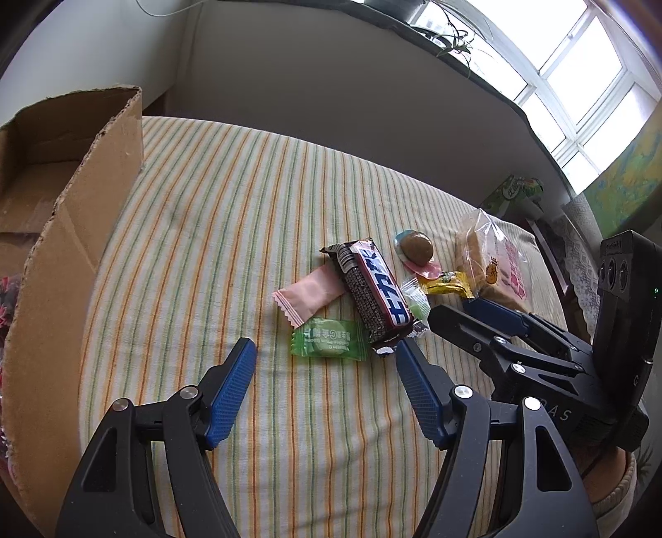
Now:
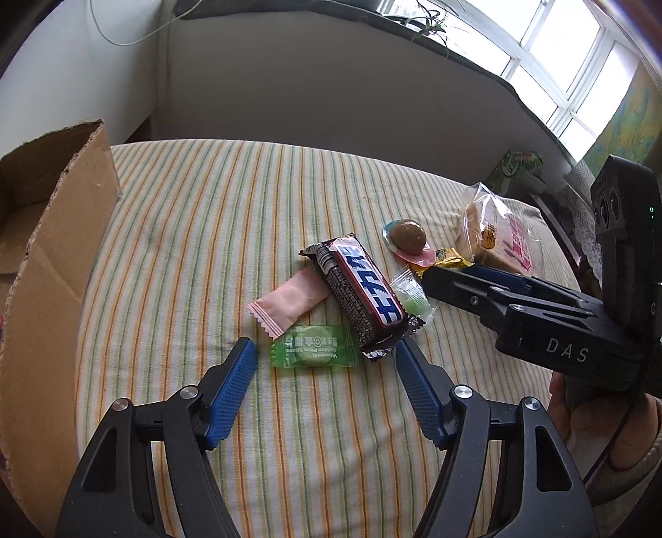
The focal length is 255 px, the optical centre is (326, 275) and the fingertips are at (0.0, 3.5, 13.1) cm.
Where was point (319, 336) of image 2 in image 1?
[335, 329]
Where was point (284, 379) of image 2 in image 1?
[299, 367]
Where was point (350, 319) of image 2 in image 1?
[363, 317]
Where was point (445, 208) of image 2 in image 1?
[450, 224]
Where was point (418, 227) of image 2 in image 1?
[427, 241]
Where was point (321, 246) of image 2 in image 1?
[344, 246]
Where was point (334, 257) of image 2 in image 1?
[355, 258]
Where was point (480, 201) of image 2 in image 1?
[483, 230]
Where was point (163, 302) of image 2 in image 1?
[185, 281]
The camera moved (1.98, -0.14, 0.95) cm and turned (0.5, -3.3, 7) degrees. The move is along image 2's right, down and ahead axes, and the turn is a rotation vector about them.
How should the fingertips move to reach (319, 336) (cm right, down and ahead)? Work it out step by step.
Match in image 1: (335, 329)
Lens distortion: small
Without the rotation = (335, 329) rotated by (-0.5, 3.3, -7) degrees = (356, 329)
Shift in x = 356 - 319 = 37 px
Pixels from centre = 356 - 326 = 30 px
Depth = (focal length · move right - pixels from centre · move ahead) / shift = (255 · 1.98 - 30 · 0.95) / 37 = (504.9 - 28.5) / 37 = 476.4 / 37 = 12.9 cm
Right of the camera = (x - centre x) · depth / focal length = (319 - 326) · 12.9 / 255 = -0.4 cm
Down from the camera = (y - centre y) · depth / focal length = (336 - 275) · 12.9 / 255 = 3.1 cm
From the fingertips = (right, down, depth) - fingertips = (-0.4, 3.1, 12.9) - (0.0, 3.5, 13.1) = (-0.4, -0.4, -0.2) cm
Would closing now pinch that exact spot? yes
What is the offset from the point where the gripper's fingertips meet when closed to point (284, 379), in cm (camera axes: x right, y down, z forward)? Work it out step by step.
Match in image 1: (299, 367)
Lens distortion: small
Without the rotation = (299, 367) rotated by (-0.5, 3.3, -7) degrees = (325, 371)
Shift in x = 325 - 284 = 41 px
Pixels from centre = 325 - 326 = -1 px
Depth = (focal length · move right - pixels from centre · move ahead) / shift = (255 · 1.98 - (-1) · 0.95) / 41 = (504.9 - (-0.95)) / 41 = 505.85 / 41 = 12.3 cm
Right of the camera ≈ -2.2 cm
Down from the camera ≈ 5.4 cm
From the fingertips = (right, down, depth) - fingertips = (-2.2, 5.4, 12.3) - (0.0, 3.5, 13.1) = (-2.2, 1.9, -0.8) cm
Would closing now pinch that exact spot? maybe
